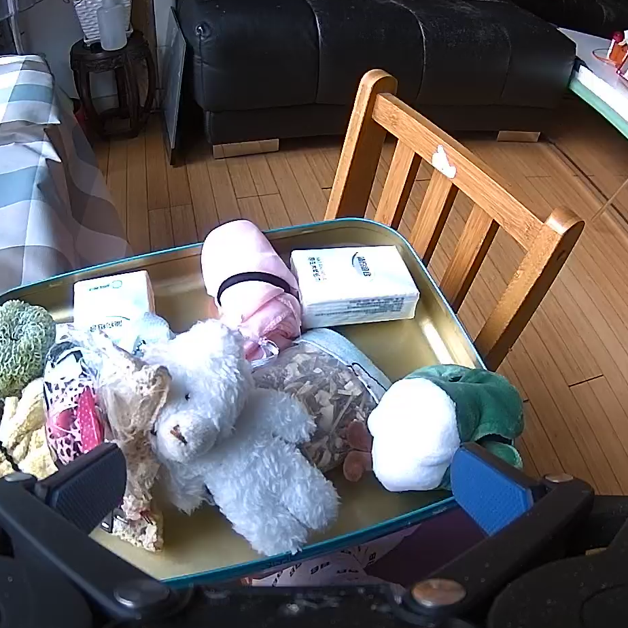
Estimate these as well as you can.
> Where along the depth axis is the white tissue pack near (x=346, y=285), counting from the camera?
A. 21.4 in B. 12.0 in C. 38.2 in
B.
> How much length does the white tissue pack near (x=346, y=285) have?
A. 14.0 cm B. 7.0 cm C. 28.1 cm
B.
